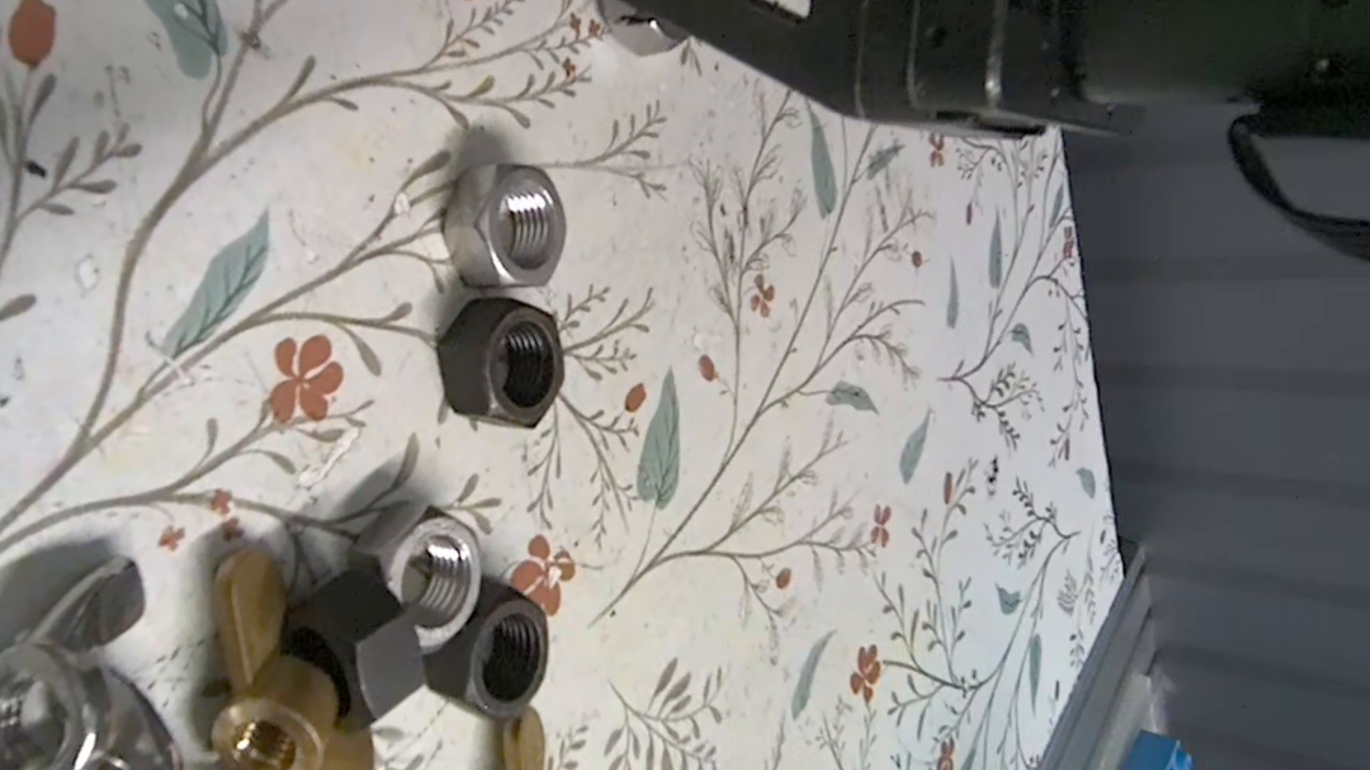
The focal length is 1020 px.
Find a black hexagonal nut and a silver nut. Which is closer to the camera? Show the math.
Black hexagonal nut: pixel (351, 627), depth ~ 17.0 cm
Silver nut: pixel (502, 213), depth ~ 21.0 cm
Depths: 17.0 < 21.0
Closer: black hexagonal nut
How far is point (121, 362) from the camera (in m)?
0.16
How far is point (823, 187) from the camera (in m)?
0.32
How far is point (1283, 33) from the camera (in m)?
0.15
